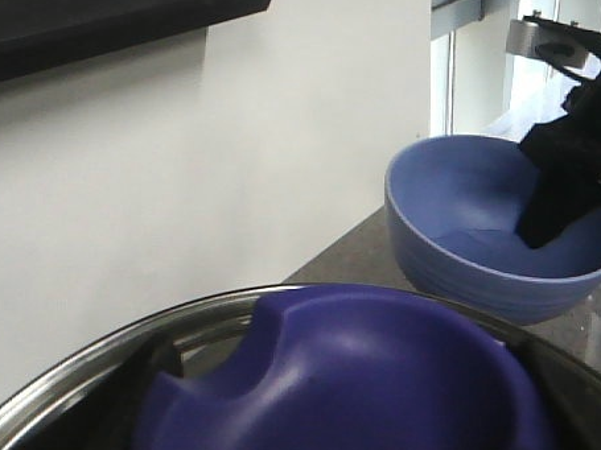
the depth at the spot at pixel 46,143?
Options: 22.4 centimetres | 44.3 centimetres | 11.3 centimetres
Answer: 44.3 centimetres
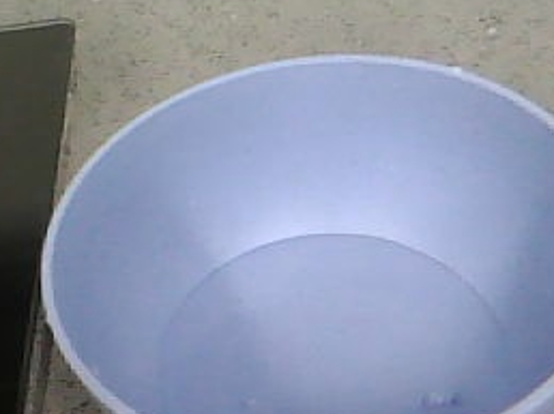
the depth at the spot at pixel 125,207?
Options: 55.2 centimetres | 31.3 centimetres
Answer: 31.3 centimetres
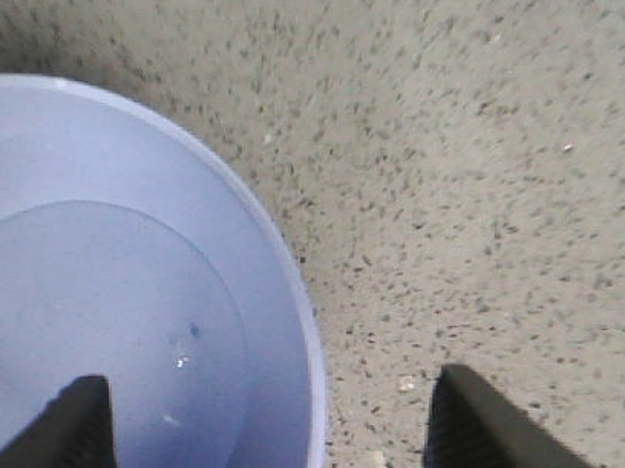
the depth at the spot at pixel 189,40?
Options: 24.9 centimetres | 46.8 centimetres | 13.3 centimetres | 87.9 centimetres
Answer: 24.9 centimetres
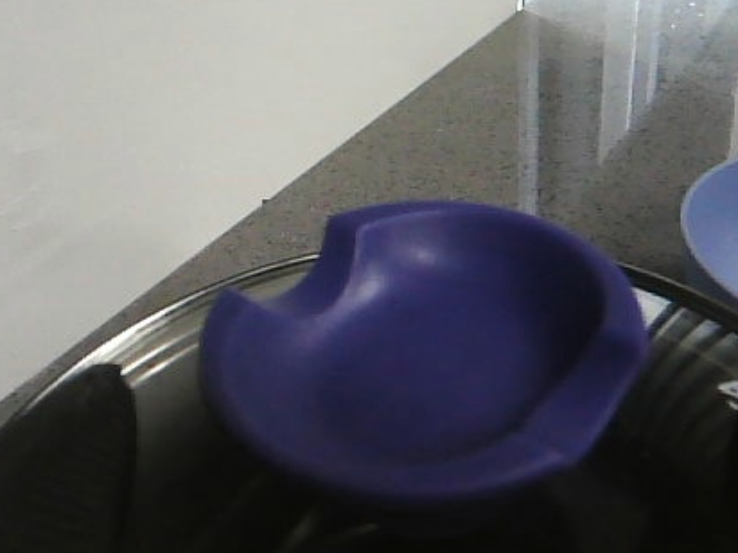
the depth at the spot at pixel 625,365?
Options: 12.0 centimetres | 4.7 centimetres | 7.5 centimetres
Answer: 12.0 centimetres
